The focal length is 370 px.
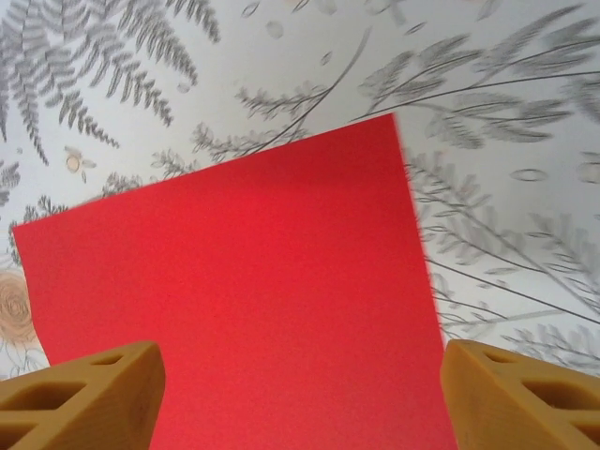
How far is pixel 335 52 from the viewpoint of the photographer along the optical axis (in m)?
0.126

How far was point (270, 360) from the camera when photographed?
0.497 feet

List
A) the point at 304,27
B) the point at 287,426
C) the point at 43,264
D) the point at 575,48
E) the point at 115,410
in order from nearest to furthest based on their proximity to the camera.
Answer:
the point at 115,410 → the point at 575,48 → the point at 304,27 → the point at 287,426 → the point at 43,264

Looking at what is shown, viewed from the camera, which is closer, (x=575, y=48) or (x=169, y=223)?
(x=575, y=48)

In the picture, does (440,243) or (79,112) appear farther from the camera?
(79,112)

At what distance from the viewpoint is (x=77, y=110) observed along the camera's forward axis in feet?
0.537

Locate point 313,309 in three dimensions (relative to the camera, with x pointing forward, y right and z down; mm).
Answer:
(142, 5, 33)

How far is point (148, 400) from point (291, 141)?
9.3 cm

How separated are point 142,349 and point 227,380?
0.277 ft

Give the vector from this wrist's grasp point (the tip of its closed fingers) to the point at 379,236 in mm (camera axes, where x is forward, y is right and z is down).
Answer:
(37, 27, -30)

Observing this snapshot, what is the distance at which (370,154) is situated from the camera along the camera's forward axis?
12.7cm

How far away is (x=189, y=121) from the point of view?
0.482 ft

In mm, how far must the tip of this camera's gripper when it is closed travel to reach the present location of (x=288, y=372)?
62

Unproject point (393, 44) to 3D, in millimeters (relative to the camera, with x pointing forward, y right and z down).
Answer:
(120, 30, -59)

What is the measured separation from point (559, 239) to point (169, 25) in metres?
0.159

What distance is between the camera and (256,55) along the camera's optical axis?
0.135 metres

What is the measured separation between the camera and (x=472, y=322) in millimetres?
125

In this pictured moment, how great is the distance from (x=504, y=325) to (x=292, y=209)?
3.27 inches

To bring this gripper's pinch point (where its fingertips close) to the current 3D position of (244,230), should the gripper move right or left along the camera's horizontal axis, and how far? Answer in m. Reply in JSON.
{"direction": "left", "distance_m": 0.023}

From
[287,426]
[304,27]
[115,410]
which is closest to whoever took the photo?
[115,410]

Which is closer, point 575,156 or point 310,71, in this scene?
point 575,156

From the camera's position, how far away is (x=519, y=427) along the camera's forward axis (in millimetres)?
63

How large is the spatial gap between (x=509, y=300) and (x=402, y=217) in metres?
0.044

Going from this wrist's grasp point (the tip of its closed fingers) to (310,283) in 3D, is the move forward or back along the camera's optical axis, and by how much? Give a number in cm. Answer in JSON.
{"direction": "forward", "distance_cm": 4.8}

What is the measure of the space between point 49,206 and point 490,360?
0.194 meters

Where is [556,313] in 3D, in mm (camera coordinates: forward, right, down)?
(117, 82, 29)

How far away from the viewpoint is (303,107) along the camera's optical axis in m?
0.132
